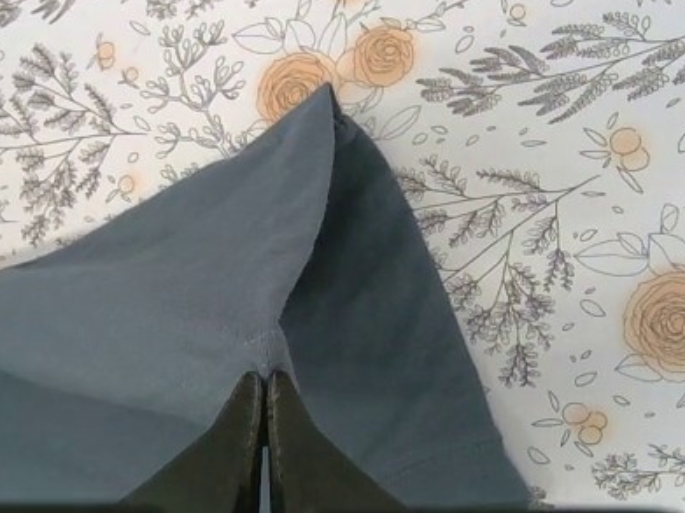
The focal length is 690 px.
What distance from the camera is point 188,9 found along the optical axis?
332mm

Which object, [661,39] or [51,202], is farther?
[51,202]

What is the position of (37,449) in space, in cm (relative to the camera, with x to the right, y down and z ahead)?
(-16.0, 10.1, 34.1)

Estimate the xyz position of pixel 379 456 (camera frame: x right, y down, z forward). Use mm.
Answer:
(15, 84, 288)

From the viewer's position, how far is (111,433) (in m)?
0.329

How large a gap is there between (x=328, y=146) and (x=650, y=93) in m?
0.124

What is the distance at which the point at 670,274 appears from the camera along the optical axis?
0.888 ft

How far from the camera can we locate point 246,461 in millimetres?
93

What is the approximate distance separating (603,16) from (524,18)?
2.9 cm

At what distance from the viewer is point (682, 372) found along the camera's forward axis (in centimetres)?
26.8

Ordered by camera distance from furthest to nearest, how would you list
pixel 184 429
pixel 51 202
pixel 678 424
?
pixel 51 202
pixel 184 429
pixel 678 424

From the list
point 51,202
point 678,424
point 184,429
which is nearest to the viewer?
point 678,424

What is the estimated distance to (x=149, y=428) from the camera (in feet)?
1.059

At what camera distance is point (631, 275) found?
274 millimetres

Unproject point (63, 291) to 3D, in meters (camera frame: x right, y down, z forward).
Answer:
(-0.129, 0.016, 0.308)

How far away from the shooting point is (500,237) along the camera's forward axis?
288 millimetres

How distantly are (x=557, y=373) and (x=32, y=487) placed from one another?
26.6 cm

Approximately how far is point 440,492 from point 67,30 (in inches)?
11.40

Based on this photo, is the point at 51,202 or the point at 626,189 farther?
the point at 51,202

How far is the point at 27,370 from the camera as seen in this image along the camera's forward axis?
12.87 inches

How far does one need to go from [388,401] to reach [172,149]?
6.18 inches

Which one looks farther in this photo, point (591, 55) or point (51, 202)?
point (51, 202)

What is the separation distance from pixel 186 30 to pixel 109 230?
0.103 metres
